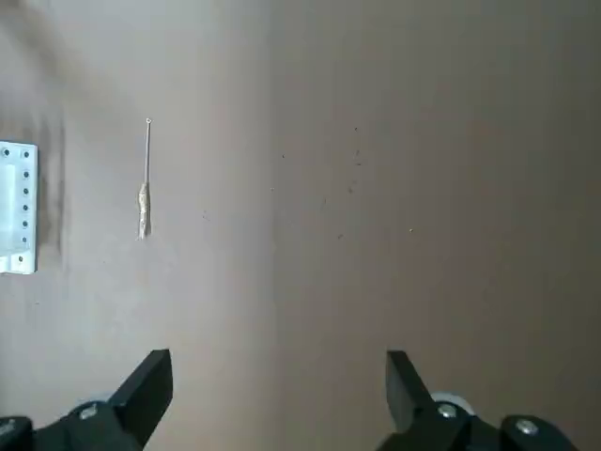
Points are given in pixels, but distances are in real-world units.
Can you measure pixel (397,307) to pixel (411,259)? A rough figure will do. Say it as you would aloud.
Answer: Eight centimetres.
Let me check the distance from pixel (467,20) to pixel (82,245). A rough figure will do. Say it as you would aloud.
Answer: Seventy-two centimetres.
distance from camera to pixel (467,20)? A rough figure will do. Say it as you would aloud.
Answer: Fifty-four centimetres.
Depth of pixel (310,352) from the viewer? A rough figure will do. Say it as you would aloud.
Answer: Sixty-one centimetres.
Estimate how far from the lens pixel (397,307) is. A rough figure will do. Say it as you would aloud.
Answer: Fifty-nine centimetres.
Camera-to-pixel (411,259) range? A rough figure will do. Say it as you would aloud.
Answer: Fifty-nine centimetres.
